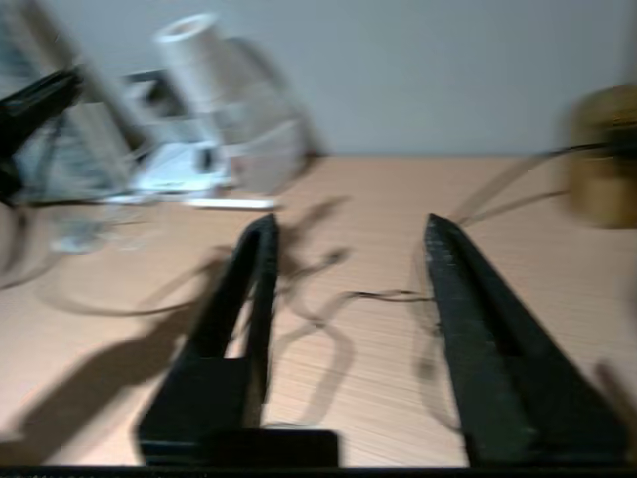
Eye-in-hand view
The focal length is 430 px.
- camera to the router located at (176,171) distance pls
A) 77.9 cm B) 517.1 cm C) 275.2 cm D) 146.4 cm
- A)
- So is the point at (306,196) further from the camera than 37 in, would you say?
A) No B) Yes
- A)
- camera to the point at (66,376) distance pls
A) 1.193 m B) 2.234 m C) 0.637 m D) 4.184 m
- C)
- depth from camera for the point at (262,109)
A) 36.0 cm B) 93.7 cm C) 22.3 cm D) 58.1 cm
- D)
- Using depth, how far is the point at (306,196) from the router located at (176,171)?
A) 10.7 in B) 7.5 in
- A)
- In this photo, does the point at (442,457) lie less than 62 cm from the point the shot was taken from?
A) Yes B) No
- A)
